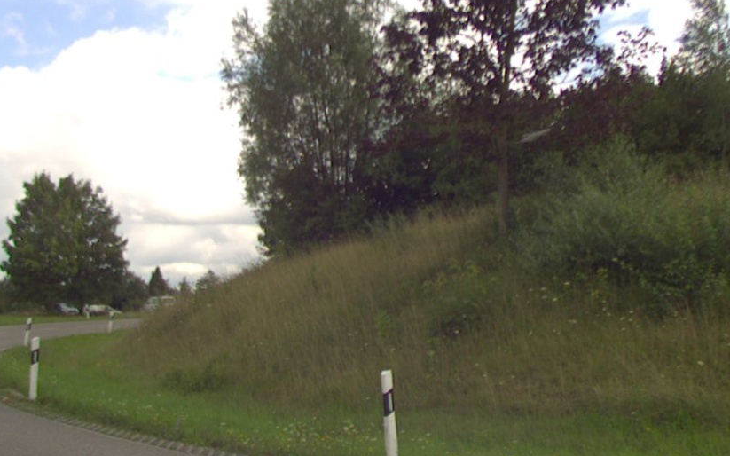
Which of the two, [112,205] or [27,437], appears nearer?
[27,437]

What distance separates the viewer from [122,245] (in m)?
71.9

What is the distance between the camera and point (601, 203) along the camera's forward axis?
15.7 meters

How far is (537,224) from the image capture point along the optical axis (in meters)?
18.2

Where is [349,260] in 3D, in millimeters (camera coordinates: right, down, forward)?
(-411, 791, 22151)

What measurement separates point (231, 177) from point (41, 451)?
63.0ft

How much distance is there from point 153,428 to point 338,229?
15654 millimetres

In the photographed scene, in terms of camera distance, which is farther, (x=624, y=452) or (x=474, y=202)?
(x=474, y=202)

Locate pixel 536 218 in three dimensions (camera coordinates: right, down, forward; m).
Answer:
(3.44, -0.16, 18.28)

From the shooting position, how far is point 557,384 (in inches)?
508

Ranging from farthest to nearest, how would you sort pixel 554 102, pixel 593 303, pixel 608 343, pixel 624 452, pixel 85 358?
pixel 85 358 → pixel 554 102 → pixel 593 303 → pixel 608 343 → pixel 624 452

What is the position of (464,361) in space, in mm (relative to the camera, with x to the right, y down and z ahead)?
(1575, 2079, 14162)

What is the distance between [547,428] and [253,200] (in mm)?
17919

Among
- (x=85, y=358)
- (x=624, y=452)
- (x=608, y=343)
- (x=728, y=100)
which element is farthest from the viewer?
(x=85, y=358)

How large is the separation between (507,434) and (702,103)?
1822 centimetres

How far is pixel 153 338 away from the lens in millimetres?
23577

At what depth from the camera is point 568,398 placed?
12483mm

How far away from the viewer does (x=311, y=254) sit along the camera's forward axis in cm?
2716

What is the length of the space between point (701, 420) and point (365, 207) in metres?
17.4

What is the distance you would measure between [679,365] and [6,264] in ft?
203

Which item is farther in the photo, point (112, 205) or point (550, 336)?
point (112, 205)

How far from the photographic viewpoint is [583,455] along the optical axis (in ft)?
34.6

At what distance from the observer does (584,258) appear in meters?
15.3
